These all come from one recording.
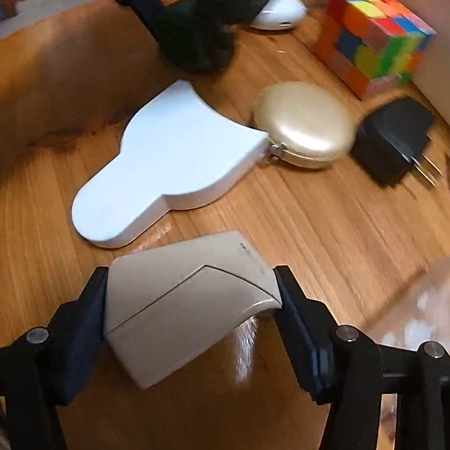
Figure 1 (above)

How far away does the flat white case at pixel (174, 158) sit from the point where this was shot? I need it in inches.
5.1
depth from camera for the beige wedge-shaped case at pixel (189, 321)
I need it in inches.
3.6
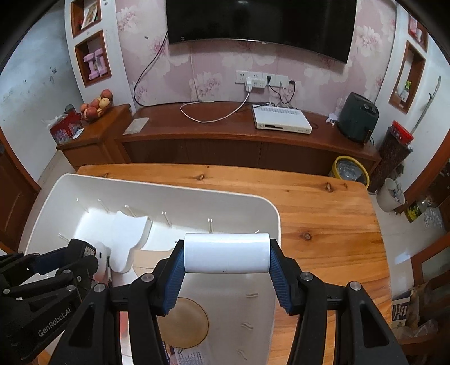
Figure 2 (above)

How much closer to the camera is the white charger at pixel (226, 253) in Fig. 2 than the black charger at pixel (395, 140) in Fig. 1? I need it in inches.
1.3
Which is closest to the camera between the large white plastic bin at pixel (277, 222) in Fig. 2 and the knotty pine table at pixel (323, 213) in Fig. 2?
large white plastic bin
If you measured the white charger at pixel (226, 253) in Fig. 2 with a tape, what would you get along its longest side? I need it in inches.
2.0
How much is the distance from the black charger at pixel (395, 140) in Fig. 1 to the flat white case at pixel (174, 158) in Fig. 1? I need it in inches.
4.2
